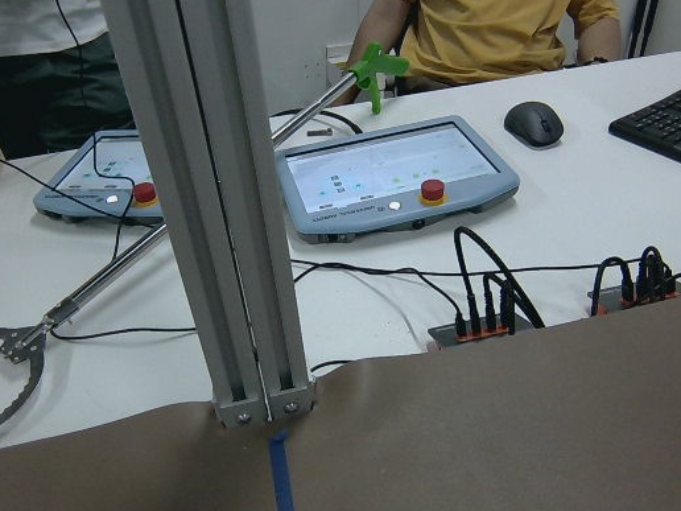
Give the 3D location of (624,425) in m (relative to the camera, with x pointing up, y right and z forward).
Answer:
(-0.113, 0.189, 0.399)

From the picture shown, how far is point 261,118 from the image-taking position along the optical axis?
309mm

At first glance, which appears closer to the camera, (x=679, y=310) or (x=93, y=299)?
(x=679, y=310)

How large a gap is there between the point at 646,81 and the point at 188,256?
1000 millimetres

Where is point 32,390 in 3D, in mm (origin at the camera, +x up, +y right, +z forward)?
(-131, -300, 593)

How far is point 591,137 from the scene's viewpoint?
0.920 metres

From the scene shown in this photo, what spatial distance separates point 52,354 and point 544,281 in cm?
53.6

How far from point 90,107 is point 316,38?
1.109m

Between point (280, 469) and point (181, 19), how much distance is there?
10.71 inches

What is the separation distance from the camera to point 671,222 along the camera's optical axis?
0.740 m

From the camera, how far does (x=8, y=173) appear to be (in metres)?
0.978

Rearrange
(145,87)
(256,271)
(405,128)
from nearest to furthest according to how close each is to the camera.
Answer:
(145,87) < (256,271) < (405,128)

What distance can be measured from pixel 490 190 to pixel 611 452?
0.437m

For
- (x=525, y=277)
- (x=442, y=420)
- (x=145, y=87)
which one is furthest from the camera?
(x=525, y=277)

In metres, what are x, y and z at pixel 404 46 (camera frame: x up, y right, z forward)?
(0.530, 0.163, 1.555)

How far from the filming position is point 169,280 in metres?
0.729

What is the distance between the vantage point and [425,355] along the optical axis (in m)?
0.460

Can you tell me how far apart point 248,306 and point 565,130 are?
738 millimetres

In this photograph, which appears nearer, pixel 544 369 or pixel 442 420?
pixel 442 420

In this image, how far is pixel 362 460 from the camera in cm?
39.3

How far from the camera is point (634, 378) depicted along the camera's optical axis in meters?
0.430

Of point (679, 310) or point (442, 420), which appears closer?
point (442, 420)

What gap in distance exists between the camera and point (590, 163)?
2.828 ft
